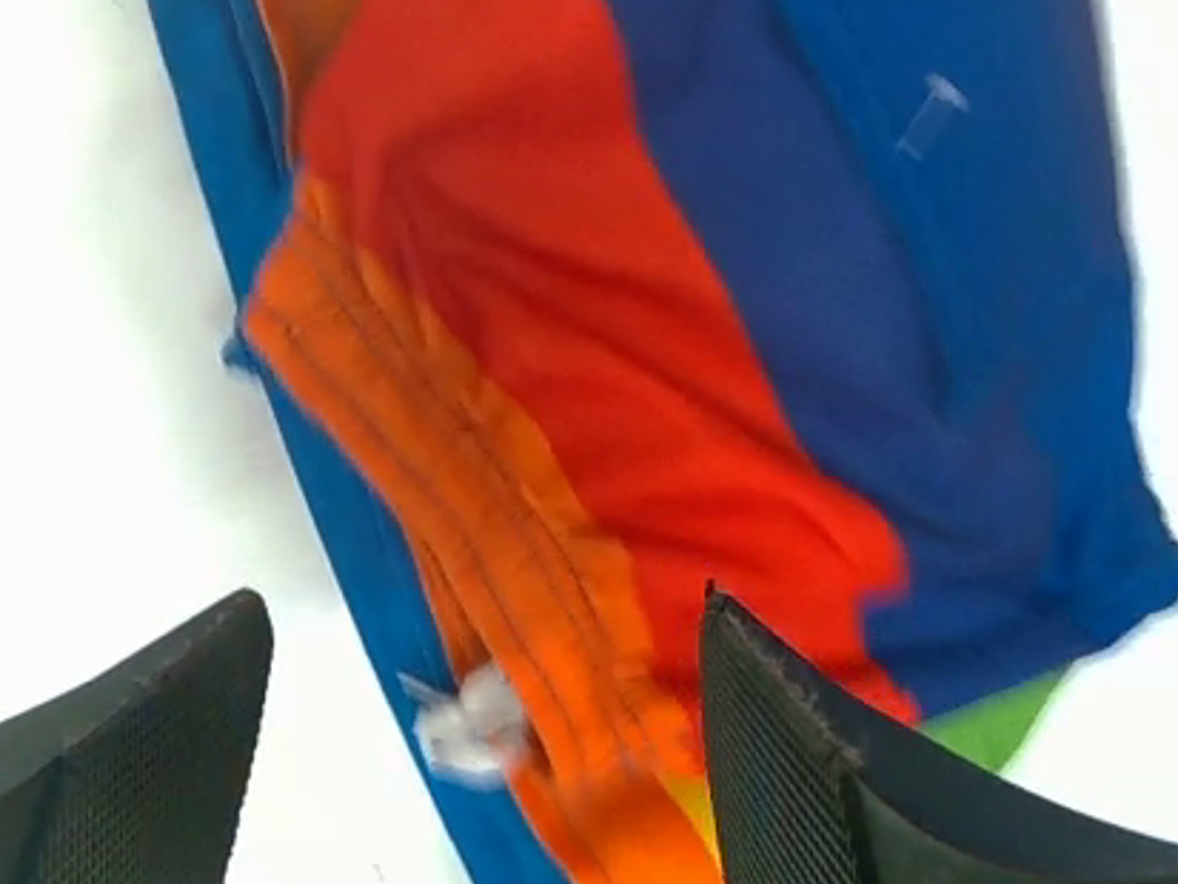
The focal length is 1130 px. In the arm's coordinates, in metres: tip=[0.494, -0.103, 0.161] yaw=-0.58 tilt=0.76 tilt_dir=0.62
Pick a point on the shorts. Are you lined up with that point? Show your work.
Shorts: at (694, 309)
Where the gripper would land if it went straight down: (319, 452)
Offset right in the picture ≈ 0.078 m
Offset up in the picture ≈ 0.037 m
Picture right, in the arm's axes = (cos(yaw), sin(yaw)) = (cos(-0.58), sin(-0.58)) = (0.836, -0.548)
Picture up, in the arm's axes = (-sin(yaw), cos(yaw)) = (0.548, 0.836)
Move = offset right × picture right + offset up × picture up = 0.078 × (0.836, -0.548) + 0.037 × (0.548, 0.836) = (0.085, -0.012) m
Goal = tip + move = (0.494, -0.103) + (0.085, -0.012) = (0.579, -0.115) m
Distance to move = √(0.085² + (-0.012)²) = 0.086 m
Lined up (within 0.02 m)? 0.086 ≥ 0.02, so no
